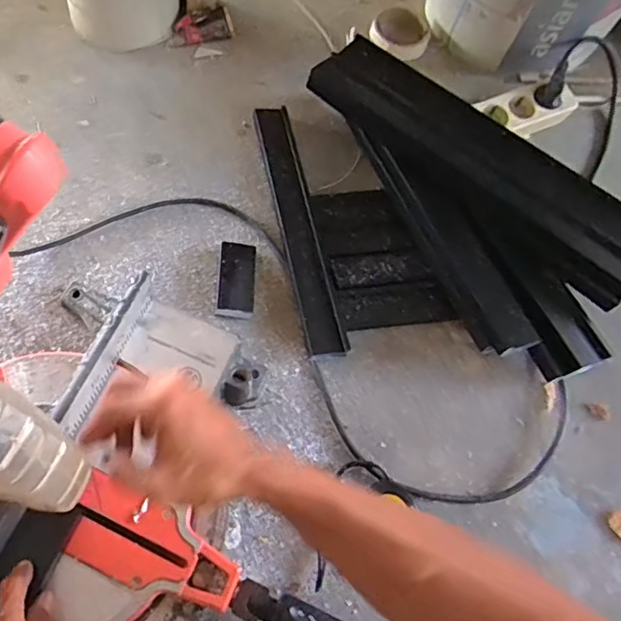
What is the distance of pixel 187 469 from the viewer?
0.387 metres

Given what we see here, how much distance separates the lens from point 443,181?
0.729 metres

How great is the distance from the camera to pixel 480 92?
919mm

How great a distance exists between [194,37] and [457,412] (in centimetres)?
65.1

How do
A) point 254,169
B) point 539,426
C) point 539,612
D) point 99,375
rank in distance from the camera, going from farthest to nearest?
point 254,169 → point 539,426 → point 99,375 → point 539,612

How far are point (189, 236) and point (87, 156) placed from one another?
0.620ft

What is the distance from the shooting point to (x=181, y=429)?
389mm

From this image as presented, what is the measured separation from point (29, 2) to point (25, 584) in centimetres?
84.7

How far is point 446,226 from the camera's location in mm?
720

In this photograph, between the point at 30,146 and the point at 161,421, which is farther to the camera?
the point at 161,421

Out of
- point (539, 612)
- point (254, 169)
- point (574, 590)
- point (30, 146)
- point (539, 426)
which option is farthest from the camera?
point (254, 169)

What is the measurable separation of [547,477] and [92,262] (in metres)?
0.561

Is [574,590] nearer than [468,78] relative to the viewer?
Yes

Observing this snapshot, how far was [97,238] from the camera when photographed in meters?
0.692

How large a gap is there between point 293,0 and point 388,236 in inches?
18.16

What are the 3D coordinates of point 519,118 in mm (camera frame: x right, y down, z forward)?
(265, -255, 829)

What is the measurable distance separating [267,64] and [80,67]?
27.5 centimetres

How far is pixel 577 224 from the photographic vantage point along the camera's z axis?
715 millimetres

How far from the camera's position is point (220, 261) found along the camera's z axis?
0.691 metres

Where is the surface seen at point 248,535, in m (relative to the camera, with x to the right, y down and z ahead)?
(-0.067, 0.225, 0.576)

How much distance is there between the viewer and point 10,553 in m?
0.439

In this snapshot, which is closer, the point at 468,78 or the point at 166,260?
the point at 166,260

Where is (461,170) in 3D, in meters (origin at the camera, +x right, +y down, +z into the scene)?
(0.169, -0.166, 0.725)
